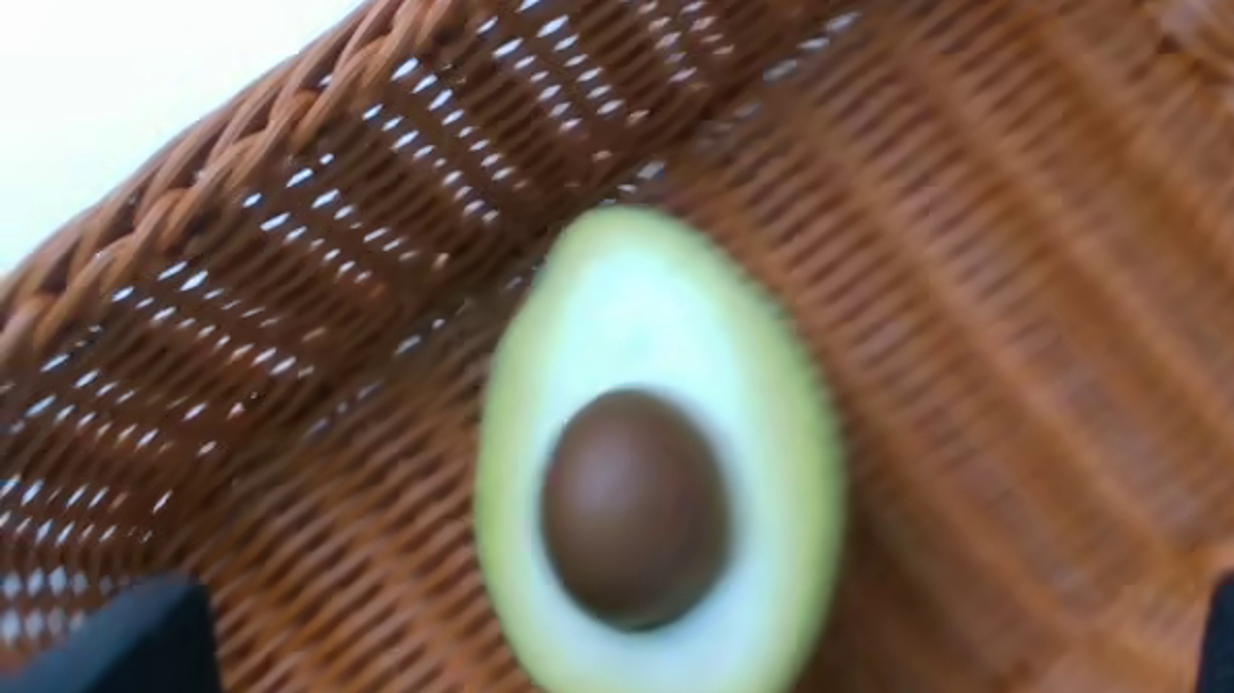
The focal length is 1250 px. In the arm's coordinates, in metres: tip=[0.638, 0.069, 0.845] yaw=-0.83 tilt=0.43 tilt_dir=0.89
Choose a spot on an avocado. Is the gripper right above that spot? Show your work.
Avocado: at (658, 503)
Where the gripper would land: (721, 513)
Offset right in the picture ≈ -0.009 m
Offset up in the picture ≈ 0.002 m
Picture right, in the arm's axes = (cos(yaw), sin(yaw)) = (cos(-0.83), sin(-0.83)) = (0.675, -0.738)
Picture up, in the arm's axes = (-sin(yaw), cos(yaw)) = (0.738, 0.675)
Move = offset right × picture right + offset up × picture up = -0.009 × (0.675, -0.738) + 0.002 × (0.738, 0.675) = (-0.005, 0.008) m
Target = tip + move = (0.638, 0.069) + (-0.005, 0.008) = (0.633, 0.077) m
Distance to move = √((-0.005)² + 0.008²) = 0.009 m
Lined up (within 0.02 m)? 0.009 < 0.02, so yes
